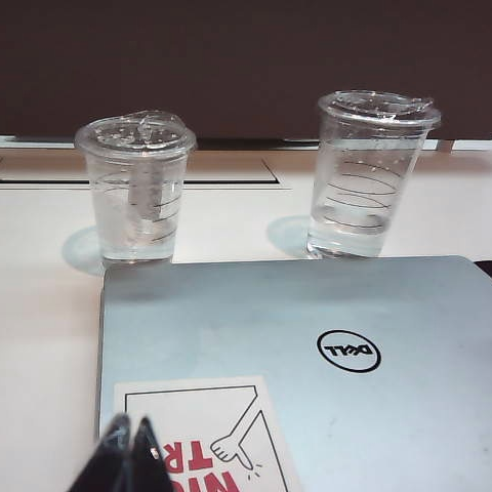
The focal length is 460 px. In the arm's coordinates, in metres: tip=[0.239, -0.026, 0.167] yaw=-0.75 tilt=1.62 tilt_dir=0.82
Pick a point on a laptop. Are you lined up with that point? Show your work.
Laptop: pixel (283, 319)
Spot straight below the gripper: below the image
Offset right in the image ≈ 0.086 m
Offset up in the image ≈ 0.214 m
Image right, in the arm's axes = (cos(yaw), sin(yaw)) = (cos(-0.75), sin(-0.75)) = (0.732, -0.682)
Image up, in the arm's axes = (-sin(yaw), cos(yaw)) = (0.682, 0.732)
Move = offset right × image right + offset up × image up = 0.086 × (0.732, -0.682) + 0.214 × (0.682, 0.732) = (0.209, 0.098) m
New position = tip + move = (0.239, -0.026) + (0.209, 0.098) = (0.448, 0.072) m
Distance to move = √(0.209² + 0.098²) = 0.231 m
Lined up (within 0.02 m)? 0.231 ≥ 0.02, so no
